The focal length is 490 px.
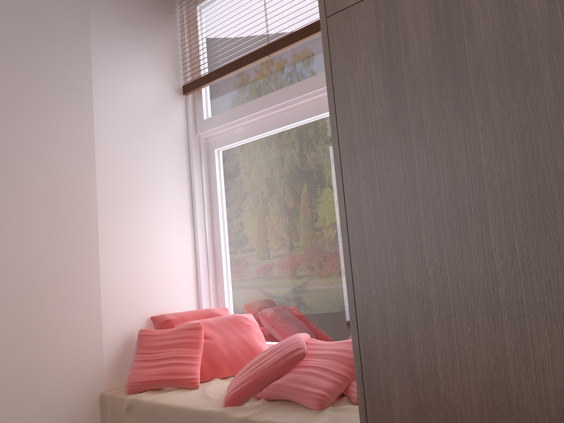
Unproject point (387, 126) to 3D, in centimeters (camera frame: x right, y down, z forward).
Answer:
(30, -24, 139)

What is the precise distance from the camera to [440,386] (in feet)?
4.13

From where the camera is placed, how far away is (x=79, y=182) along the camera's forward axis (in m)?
2.37

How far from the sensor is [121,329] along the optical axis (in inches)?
95.0

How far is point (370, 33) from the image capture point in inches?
56.4

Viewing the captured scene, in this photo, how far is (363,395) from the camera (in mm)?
1407

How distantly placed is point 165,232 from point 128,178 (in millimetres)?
360

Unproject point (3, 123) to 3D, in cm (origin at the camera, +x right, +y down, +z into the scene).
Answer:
(-126, -40, 221)

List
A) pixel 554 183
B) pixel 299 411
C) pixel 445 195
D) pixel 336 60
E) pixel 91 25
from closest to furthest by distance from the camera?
1. pixel 554 183
2. pixel 445 195
3. pixel 336 60
4. pixel 299 411
5. pixel 91 25

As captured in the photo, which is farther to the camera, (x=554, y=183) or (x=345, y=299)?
(x=345, y=299)

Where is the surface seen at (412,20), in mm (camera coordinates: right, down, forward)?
(361, -528, 1348)

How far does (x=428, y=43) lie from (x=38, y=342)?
6.54ft

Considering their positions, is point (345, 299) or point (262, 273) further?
point (262, 273)

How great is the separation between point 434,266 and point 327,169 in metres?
1.18

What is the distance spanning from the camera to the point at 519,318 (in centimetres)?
115

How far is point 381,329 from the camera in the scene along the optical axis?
1376 mm

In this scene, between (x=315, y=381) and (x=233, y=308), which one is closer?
(x=315, y=381)

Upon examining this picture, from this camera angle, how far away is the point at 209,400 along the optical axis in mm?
1932

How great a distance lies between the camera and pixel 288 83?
2499 mm

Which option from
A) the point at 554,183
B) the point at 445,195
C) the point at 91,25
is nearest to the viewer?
the point at 554,183

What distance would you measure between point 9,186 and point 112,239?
519 millimetres

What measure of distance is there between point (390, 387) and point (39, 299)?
163cm

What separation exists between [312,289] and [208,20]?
172 centimetres
